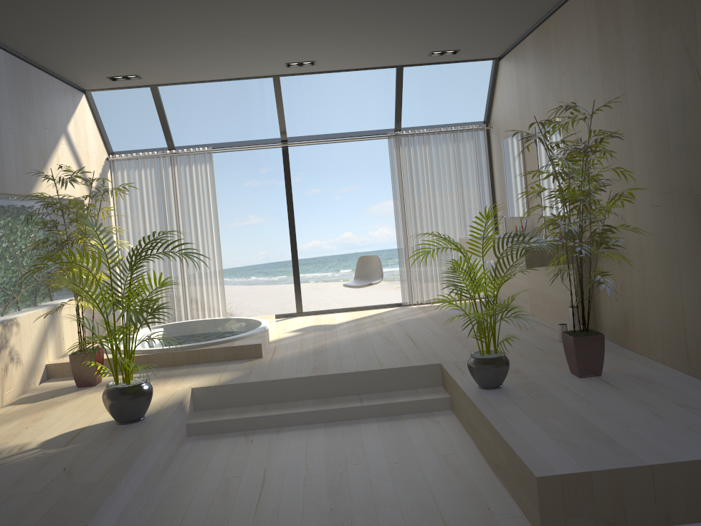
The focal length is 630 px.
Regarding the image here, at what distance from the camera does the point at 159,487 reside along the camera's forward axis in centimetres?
360

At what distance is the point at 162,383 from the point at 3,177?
2018mm

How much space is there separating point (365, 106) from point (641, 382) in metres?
14.7

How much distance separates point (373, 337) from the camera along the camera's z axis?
598cm

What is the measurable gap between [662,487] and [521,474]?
0.57 metres

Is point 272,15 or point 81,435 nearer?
point 81,435

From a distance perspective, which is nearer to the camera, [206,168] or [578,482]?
[578,482]

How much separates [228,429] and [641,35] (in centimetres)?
377

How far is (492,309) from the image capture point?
12.3 ft

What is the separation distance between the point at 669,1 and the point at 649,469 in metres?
2.63

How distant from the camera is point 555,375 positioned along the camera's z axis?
417 centimetres

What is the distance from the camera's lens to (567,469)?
2.74 meters

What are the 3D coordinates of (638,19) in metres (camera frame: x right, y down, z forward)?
(1.85, -1.56, 3.99)

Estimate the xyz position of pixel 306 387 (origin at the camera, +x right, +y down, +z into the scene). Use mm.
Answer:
(-323, 907, 4712)

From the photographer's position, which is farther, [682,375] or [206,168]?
[206,168]

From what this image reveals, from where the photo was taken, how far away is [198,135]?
672 inches

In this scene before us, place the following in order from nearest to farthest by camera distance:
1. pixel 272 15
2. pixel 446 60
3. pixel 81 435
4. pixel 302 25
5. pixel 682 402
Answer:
pixel 682 402, pixel 81 435, pixel 272 15, pixel 302 25, pixel 446 60

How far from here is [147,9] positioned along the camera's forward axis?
445 centimetres

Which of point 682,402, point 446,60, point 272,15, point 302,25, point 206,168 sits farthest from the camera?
point 206,168

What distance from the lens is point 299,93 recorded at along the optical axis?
57.7ft

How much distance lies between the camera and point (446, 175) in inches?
299

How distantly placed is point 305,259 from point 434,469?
14.5m

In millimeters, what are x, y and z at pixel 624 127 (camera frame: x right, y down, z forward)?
(1892, -937, 4338)
